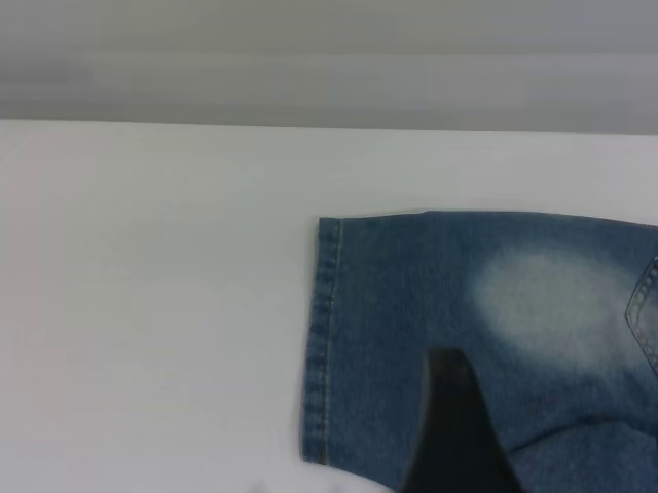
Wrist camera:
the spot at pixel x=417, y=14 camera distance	51.0 cm
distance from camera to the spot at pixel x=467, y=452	8.9 cm
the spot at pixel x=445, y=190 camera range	53.0 cm
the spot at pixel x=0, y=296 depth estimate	44.8 cm
